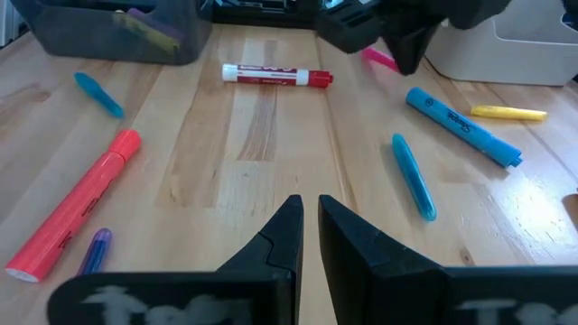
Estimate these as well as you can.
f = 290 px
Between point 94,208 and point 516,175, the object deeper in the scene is point 516,175.
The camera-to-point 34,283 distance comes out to 16.6 cm.
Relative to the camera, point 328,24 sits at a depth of 25.4 cm.
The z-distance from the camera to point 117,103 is 28.6 cm.
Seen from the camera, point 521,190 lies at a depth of 24.4 cm.
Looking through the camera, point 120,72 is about 32.3 cm away.
